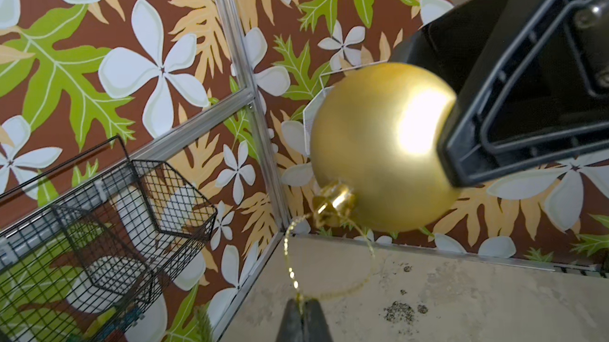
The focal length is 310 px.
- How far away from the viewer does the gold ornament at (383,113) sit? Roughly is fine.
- The estimated depth of the gold ornament at (383,113) from the camera is 10 centimeters.
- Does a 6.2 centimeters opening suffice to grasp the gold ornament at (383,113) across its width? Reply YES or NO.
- YES
